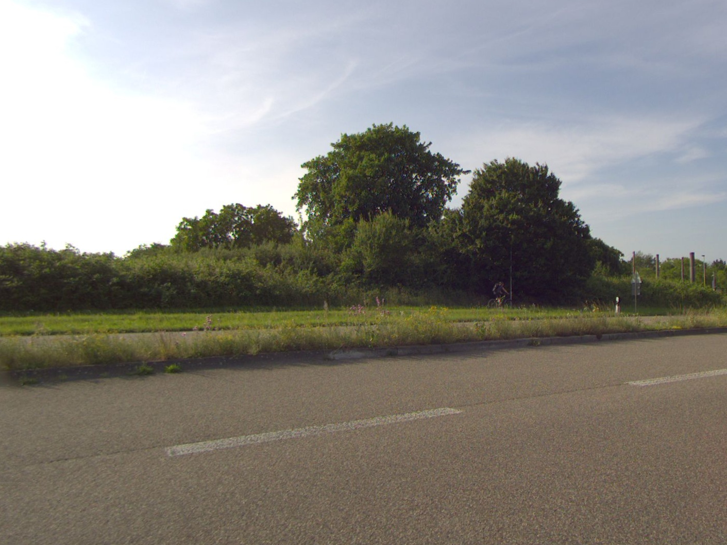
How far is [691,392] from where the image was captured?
20.2 ft

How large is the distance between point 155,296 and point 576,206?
1110 inches

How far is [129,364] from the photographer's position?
303 inches

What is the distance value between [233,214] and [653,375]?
57.9m

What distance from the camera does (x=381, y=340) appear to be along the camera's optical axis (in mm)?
9721

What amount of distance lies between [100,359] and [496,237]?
30031 millimetres

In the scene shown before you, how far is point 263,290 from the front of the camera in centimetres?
2798

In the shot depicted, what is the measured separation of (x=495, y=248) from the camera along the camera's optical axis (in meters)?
33.4

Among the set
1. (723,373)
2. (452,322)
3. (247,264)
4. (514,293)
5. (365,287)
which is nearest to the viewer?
(723,373)

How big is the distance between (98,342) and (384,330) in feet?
15.4

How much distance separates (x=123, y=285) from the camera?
2547 centimetres

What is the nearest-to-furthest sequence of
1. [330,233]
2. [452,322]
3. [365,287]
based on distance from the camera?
[452,322]
[365,287]
[330,233]

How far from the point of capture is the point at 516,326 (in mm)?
11347

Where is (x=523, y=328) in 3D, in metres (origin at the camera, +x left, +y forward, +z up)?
(-3.71, 11.44, -1.25)

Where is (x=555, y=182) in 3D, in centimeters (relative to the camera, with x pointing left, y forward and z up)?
(-1405, 3602, 635)

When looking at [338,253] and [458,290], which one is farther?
[338,253]

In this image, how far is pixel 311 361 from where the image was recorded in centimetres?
847

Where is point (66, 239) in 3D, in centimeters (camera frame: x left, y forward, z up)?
(1454, 2644, 156)

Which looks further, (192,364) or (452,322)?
(452,322)

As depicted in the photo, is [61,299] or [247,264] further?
[247,264]

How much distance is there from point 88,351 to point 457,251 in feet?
99.8

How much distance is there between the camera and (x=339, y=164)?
46.3 meters

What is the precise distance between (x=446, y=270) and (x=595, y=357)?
25.9 meters
